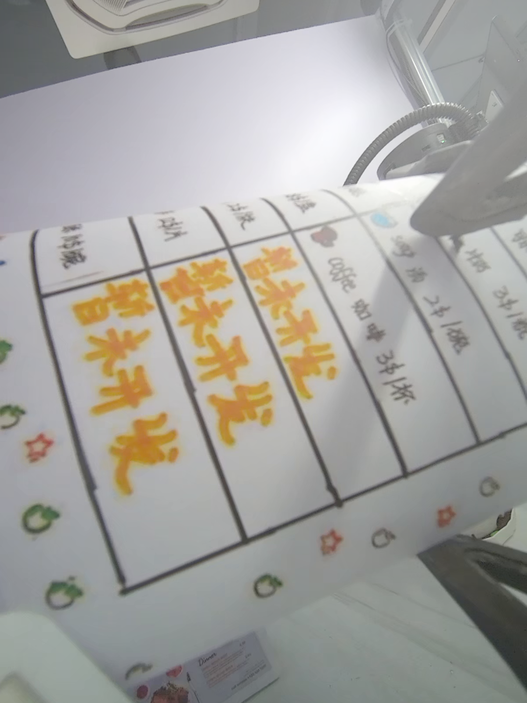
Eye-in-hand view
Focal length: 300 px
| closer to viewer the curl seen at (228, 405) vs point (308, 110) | the curl seen at (228, 405) |
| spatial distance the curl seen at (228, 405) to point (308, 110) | 78.7 centimetres |
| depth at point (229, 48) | 65.4 centimetres |
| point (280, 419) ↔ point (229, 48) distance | 85.1 centimetres |
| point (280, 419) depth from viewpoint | 7.8 centimetres |
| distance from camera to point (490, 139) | 6.8 centimetres |
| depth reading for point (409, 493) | 8.0 centimetres |
